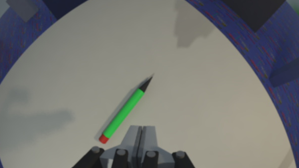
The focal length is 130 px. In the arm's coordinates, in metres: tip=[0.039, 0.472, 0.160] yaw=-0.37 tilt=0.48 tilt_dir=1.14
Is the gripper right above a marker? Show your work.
Marker: at (123, 112)
Spot straight below the gripper: (147, 126)
Gap right in the picture ≈ -0.040 m
Gap up in the picture ≈ 0.023 m
Picture right, in the arm's axes = (cos(yaw), sin(yaw)) = (cos(-0.37), sin(-0.37)) = (0.932, -0.362)
Picture up, in the arm's axes = (-sin(yaw), cos(yaw)) = (0.362, 0.932)
Move = gap right × picture right + gap up × picture up = -0.040 × (0.932, -0.362) + 0.023 × (0.362, 0.932) = (-0.029, 0.036) m
Target = tip + move = (0.039, 0.472) + (-0.029, 0.036) = (0.010, 0.508) m
Distance to move = √((-0.029)² + 0.036²) = 0.046 m
Lined up (within 0.02 m)? 0.046 ≥ 0.02, so no
